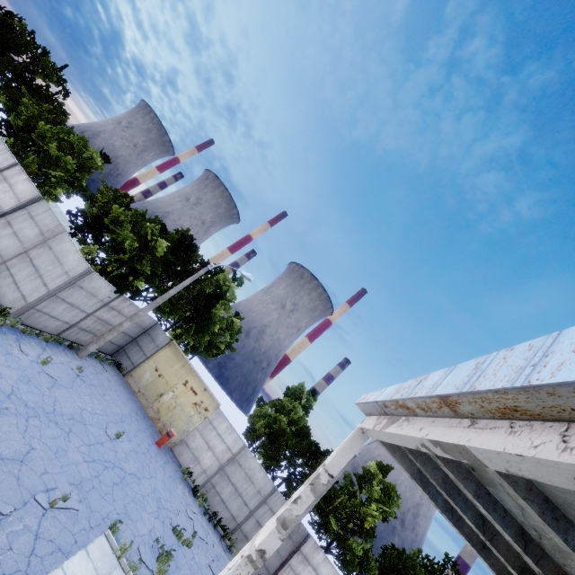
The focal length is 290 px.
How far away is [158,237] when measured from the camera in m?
17.0

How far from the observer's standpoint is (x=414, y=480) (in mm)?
6660

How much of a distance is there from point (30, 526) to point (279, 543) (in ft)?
21.0

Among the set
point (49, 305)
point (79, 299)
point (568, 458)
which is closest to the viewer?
point (568, 458)

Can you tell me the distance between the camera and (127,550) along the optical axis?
29.0 feet

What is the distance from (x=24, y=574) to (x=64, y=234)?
12.8 m

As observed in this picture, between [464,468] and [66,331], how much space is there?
1795 centimetres

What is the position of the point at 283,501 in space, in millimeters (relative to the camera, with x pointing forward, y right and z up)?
(17203, -242, -12822)

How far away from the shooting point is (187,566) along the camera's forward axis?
1156 centimetres

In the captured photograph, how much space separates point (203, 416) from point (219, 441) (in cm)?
189

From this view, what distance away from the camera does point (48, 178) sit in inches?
765

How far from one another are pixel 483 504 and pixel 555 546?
3.07 ft

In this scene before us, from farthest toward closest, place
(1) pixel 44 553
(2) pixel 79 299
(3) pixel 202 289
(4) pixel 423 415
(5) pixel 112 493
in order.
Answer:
(3) pixel 202 289
(2) pixel 79 299
(5) pixel 112 493
(1) pixel 44 553
(4) pixel 423 415

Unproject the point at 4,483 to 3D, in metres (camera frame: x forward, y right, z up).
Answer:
(7.30, -7.18, -4.99)

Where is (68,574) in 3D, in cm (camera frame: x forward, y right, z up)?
(716, -545, -715)

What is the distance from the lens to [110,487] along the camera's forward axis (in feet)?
35.3

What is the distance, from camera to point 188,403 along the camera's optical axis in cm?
1919

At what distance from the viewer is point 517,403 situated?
2.80m

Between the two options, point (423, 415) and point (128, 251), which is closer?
point (423, 415)

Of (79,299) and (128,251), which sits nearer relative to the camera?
(79,299)

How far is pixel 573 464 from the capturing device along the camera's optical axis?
83.2 inches

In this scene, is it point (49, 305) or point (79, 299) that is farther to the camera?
point (79, 299)

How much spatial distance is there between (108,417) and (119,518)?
5.32m
